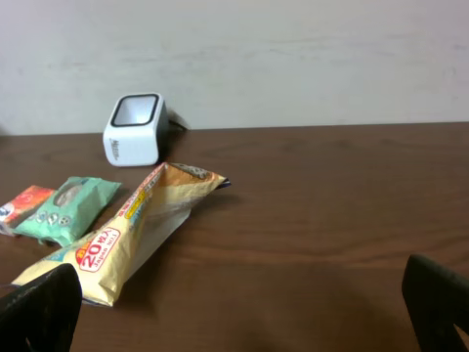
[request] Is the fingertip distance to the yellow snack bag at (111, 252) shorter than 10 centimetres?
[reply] no
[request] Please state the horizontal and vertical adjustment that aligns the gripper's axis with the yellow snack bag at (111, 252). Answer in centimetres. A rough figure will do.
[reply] 10 centimetres left, 9 centimetres down
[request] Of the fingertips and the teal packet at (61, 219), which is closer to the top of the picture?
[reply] the teal packet at (61, 219)
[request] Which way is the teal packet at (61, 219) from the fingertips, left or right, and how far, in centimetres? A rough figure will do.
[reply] 20 centimetres left
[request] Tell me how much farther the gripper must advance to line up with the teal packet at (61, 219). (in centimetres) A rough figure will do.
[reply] 23 centimetres
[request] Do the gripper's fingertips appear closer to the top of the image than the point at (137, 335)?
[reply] yes
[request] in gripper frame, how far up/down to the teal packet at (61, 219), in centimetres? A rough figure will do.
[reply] 12 centimetres down
